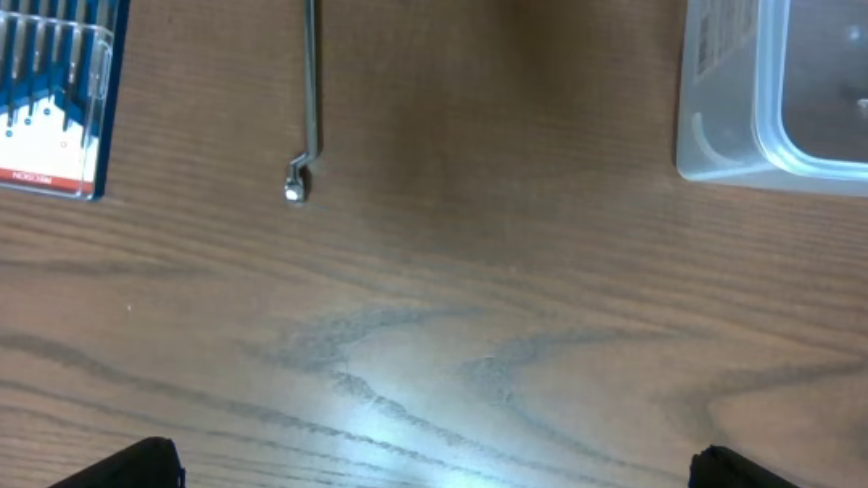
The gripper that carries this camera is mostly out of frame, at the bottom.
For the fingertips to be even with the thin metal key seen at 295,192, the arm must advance 191 mm.
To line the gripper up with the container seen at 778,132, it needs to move 114 mm to the right.
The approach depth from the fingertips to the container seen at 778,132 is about 108 mm.
